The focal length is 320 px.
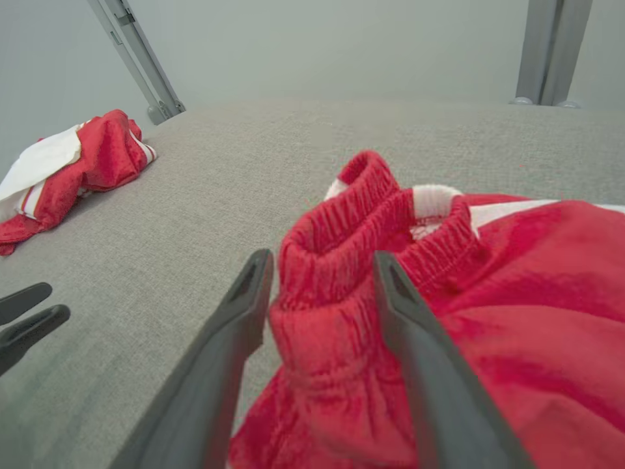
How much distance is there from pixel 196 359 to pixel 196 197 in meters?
0.25

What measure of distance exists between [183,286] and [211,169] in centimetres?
14.8

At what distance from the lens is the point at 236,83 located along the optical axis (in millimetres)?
850

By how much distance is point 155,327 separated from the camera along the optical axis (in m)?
0.21

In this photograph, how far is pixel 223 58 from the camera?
809 millimetres

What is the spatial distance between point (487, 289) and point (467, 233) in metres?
0.02

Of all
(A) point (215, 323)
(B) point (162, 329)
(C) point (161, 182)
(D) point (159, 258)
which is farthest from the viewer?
(C) point (161, 182)

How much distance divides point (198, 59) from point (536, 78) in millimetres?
785

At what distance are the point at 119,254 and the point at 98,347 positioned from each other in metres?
0.09

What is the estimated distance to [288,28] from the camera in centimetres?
66.2

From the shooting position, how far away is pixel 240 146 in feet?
1.16

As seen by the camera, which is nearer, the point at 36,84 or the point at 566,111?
the point at 566,111

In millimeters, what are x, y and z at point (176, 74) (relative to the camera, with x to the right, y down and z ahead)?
(-406, -477, 947)

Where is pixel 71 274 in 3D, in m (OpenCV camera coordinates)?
(-0.211, 0.035, 0.276)

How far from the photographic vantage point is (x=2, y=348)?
148mm

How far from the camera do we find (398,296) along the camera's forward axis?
0.09 meters

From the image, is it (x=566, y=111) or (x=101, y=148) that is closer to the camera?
(x=566, y=111)

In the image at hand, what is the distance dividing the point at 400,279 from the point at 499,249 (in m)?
0.06

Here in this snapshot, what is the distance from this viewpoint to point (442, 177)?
0.23 meters

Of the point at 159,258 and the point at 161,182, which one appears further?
the point at 161,182

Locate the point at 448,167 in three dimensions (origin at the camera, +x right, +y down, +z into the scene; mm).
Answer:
(101, -50, 239)

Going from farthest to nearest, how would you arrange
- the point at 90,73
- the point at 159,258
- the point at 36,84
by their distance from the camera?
the point at 90,73, the point at 36,84, the point at 159,258

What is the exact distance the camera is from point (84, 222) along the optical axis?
334 millimetres
